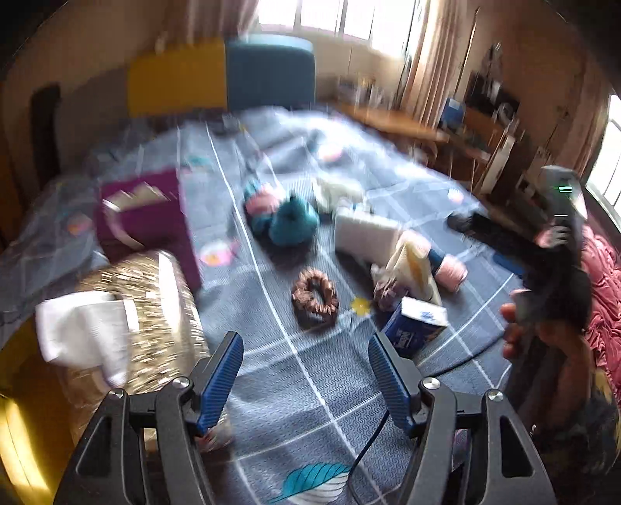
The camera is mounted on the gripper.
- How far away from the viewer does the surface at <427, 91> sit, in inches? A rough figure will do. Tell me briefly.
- The depth is 40 inches.
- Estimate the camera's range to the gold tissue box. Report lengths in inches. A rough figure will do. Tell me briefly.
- About 6 inches.
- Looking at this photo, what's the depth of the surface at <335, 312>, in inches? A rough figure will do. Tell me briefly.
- I'd estimate 11 inches.
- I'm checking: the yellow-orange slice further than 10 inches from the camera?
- No yellow-orange slice in view, so I can't say.
